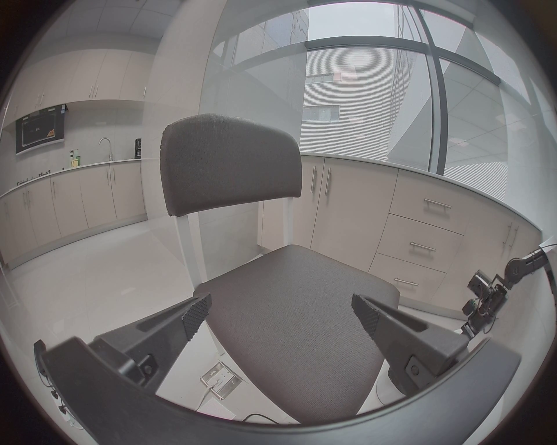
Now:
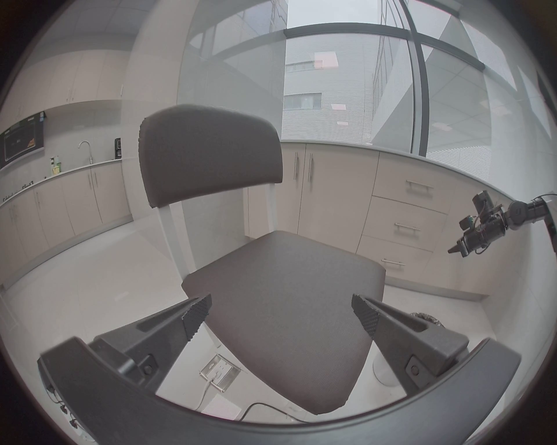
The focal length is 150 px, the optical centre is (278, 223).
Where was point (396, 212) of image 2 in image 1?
[412, 231]
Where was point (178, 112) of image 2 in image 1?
[202, 122]
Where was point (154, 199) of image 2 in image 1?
[173, 208]
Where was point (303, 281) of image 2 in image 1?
[316, 301]
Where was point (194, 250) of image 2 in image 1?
[206, 256]
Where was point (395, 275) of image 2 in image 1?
[407, 295]
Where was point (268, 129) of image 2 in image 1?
[290, 143]
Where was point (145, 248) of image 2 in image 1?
[157, 248]
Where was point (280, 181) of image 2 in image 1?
[298, 195]
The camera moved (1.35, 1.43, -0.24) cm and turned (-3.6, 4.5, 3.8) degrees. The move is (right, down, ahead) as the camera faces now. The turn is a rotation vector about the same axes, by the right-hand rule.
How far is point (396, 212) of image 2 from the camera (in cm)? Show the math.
In image 1: (412, 231)
Lens distortion: too large to triangulate
Depth ≈ 64.9 cm
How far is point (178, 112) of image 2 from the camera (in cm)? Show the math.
In image 1: (202, 122)
Lens distortion: too large to triangulate
Depth ≈ 20.3 cm
